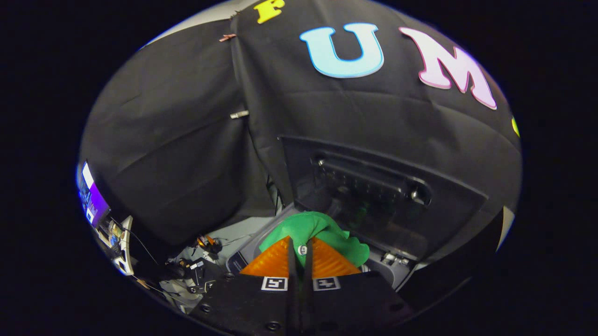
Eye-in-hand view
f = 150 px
[request] For the spot at pixel [260, 163] and the metal clip at [239, 114], whose distance to the camera is larger?
[reply] spot at pixel [260, 163]
[request] Order the square black-and-white marker tag at [274, 283] and the spot at pixel [178, 190] by distance to the camera: which is closest?
[reply] square black-and-white marker tag at [274, 283]
[request] How far are the square black-and-white marker tag at [274, 283] and the metal clip at [239, 114] from each other (inches)? Leave out the unit.
[reply] 36.8
[request] Tell me how far into the scene the spot at pixel [292, 76] sits, measured from the camera. (in inches) Leave out the unit.
[reply] 21.5
[request] Find the depth of the spot at pixel [368, 126]. (in inches) Leave out the unit.
[reply] 20.0
[request] Need depth of the spot at pixel [269, 75] from the camera. (in inches) Leave out the unit.
[reply] 23.6
